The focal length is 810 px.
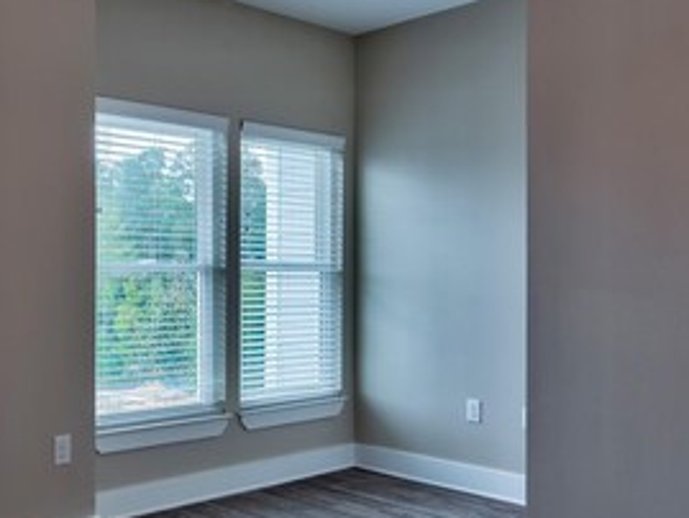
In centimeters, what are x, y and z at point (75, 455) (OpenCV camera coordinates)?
(-117, 86, 337)

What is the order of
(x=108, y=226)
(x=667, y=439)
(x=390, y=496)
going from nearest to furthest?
(x=667, y=439)
(x=108, y=226)
(x=390, y=496)

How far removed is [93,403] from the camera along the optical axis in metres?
3.46

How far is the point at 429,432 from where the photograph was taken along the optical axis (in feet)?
16.0

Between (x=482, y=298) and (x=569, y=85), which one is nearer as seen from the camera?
(x=569, y=85)

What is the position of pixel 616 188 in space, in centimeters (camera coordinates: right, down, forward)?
(94, -25, 318)

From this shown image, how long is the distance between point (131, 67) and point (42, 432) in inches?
73.0

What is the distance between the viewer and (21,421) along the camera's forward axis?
317 cm

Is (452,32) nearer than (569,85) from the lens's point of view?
No

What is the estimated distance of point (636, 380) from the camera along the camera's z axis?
3.11m

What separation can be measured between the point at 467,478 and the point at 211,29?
2.84m

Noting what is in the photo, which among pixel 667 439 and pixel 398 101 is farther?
pixel 398 101

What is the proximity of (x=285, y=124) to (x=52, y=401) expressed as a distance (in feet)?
7.33

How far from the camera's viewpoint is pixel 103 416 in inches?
150

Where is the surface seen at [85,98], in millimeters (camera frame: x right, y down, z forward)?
(-1136, -705, 3446)

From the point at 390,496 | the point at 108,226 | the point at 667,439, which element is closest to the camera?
the point at 667,439

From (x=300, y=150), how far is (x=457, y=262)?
1.12m

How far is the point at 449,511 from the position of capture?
4291 mm

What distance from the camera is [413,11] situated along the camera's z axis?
192 inches

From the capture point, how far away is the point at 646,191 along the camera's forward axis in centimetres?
311

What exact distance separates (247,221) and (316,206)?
0.62 m

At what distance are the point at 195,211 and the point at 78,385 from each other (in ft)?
4.16

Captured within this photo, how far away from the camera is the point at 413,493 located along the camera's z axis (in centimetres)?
461
